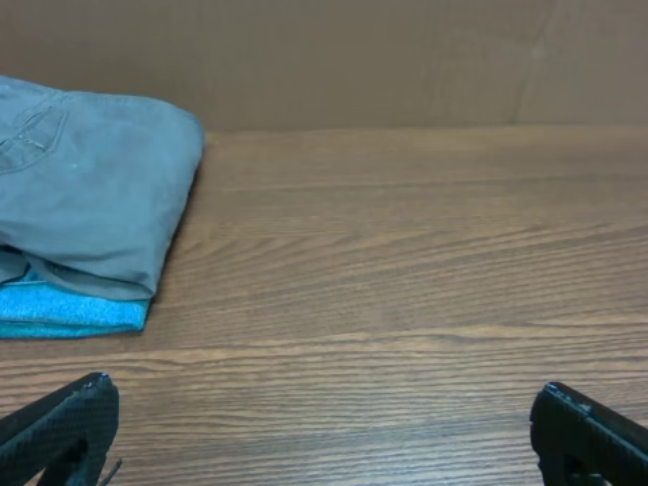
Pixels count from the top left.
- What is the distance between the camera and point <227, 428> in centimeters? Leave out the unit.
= 25.4
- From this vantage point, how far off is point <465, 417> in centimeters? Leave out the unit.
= 26.2
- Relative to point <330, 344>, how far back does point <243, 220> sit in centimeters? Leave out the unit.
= 11.9
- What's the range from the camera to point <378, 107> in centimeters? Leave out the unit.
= 59.7
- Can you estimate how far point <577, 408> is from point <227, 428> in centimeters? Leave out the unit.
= 21.6
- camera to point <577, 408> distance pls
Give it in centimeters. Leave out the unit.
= 8.0
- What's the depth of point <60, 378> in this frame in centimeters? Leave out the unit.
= 27.7
